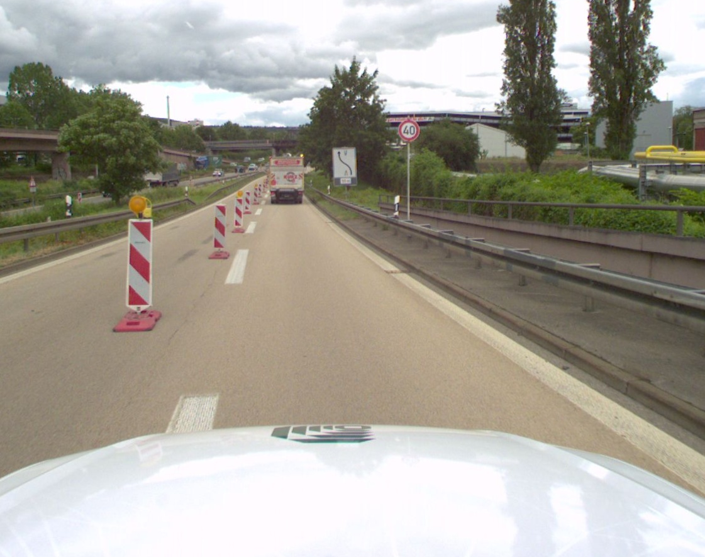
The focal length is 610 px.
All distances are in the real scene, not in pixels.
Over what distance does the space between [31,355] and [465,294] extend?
5.65 metres

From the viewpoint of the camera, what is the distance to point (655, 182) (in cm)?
2642

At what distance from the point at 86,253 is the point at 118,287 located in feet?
20.7

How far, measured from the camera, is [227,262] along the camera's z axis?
541 inches

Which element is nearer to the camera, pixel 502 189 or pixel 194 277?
pixel 194 277

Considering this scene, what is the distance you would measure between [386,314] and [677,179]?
20898mm

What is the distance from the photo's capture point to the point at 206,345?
6.40m

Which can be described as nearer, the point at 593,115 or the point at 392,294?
the point at 392,294

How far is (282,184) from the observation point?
43.5 meters

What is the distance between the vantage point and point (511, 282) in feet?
31.2

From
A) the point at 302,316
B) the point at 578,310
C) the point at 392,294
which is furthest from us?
the point at 392,294

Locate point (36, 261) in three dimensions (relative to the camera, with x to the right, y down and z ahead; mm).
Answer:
(-7063, -376, 13214)

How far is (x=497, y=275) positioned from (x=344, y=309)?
3.18 m

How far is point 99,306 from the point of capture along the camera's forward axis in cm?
848

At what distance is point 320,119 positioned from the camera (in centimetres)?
6069

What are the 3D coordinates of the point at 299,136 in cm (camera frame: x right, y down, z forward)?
(-652, -1683, 7178)

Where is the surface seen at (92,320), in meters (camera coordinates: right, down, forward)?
(-3.30, 0.51, 7.61)

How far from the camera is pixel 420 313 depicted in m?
8.02

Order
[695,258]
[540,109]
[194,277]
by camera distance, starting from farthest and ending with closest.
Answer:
[540,109] > [194,277] > [695,258]

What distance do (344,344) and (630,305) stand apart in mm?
2737

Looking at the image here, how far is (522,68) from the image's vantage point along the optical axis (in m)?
61.5

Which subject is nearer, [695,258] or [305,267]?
[695,258]

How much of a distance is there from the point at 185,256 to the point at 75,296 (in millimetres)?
5627
